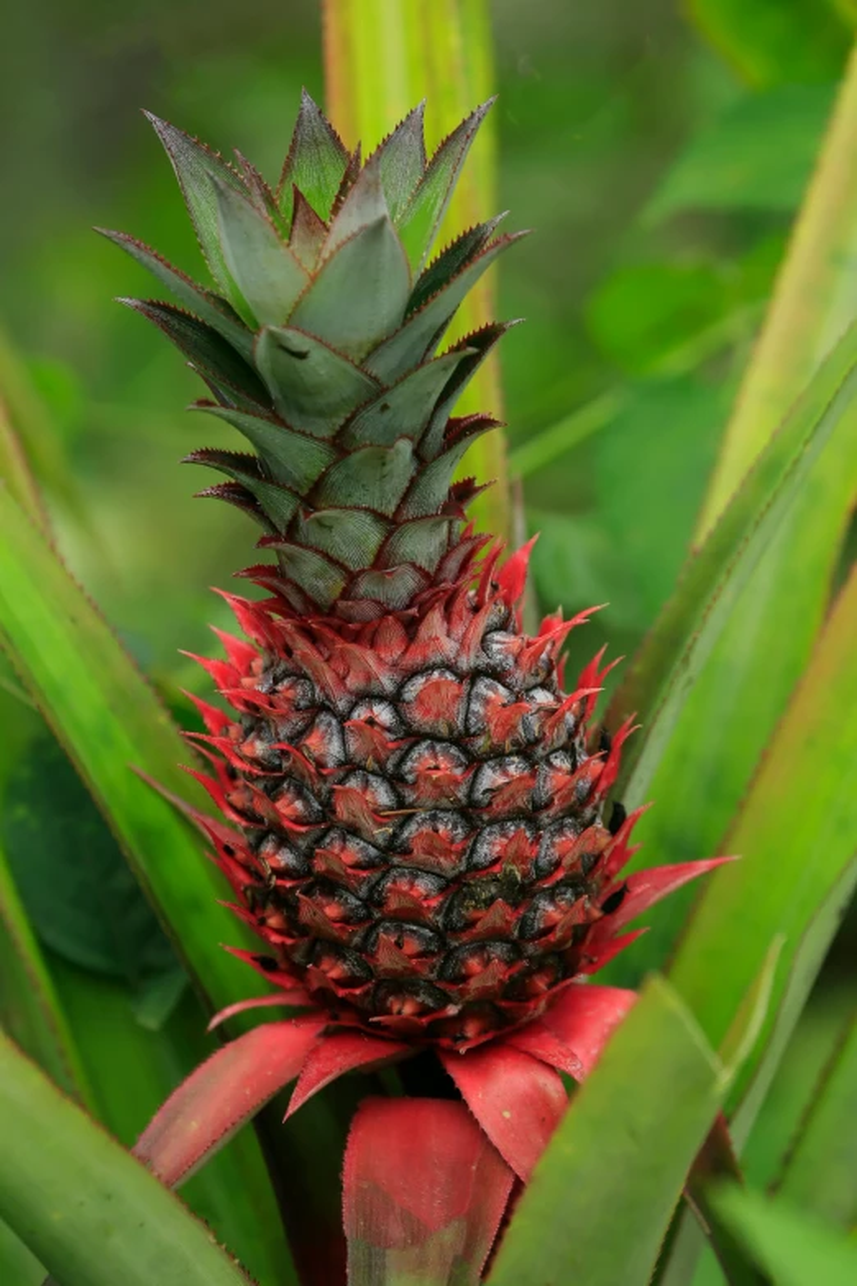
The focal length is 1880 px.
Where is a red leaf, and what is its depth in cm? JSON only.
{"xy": [224, 1097], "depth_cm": 45.1}
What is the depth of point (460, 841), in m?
0.447
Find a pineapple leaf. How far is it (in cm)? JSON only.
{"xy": [201, 192], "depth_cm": 44.5}
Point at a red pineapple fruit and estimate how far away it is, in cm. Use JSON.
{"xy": [388, 662], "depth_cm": 45.6}
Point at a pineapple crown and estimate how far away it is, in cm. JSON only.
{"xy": [332, 357], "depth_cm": 42.3}
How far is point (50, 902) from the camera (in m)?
0.538
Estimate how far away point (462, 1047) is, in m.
0.456
